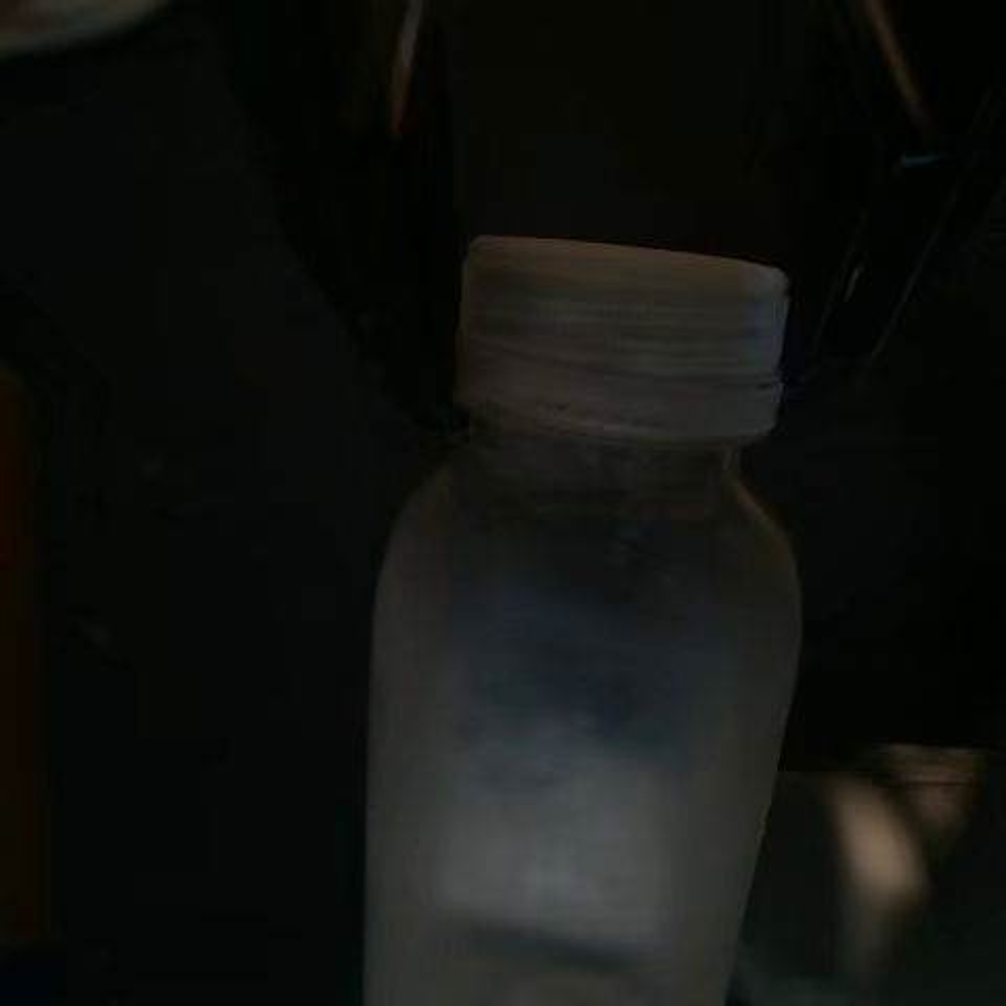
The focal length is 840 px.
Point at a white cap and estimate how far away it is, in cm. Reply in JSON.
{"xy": [600, 340], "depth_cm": 8.4}
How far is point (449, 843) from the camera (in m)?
0.111
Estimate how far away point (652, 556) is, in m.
0.092
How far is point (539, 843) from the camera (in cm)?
10.8
